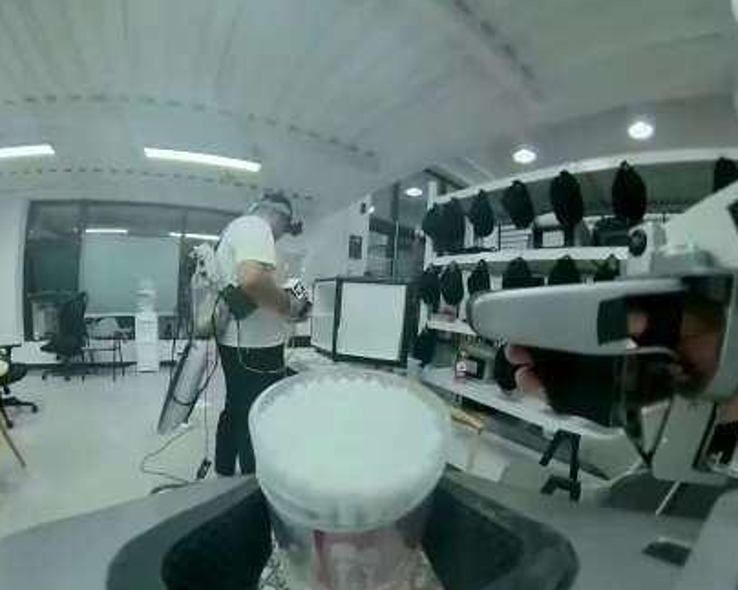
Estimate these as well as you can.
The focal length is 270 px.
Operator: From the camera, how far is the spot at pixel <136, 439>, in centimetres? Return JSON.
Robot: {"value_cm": 146.9}
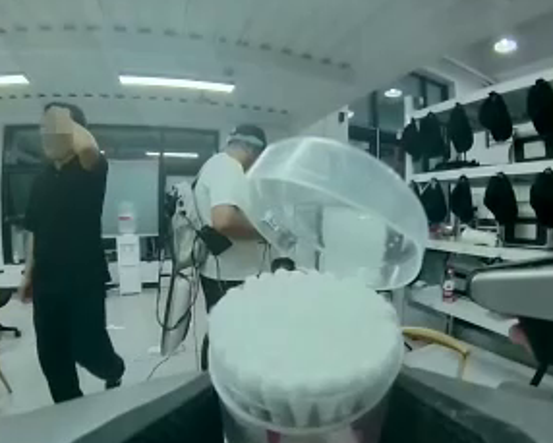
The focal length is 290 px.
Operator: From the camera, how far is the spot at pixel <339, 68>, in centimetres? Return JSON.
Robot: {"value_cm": 316.5}
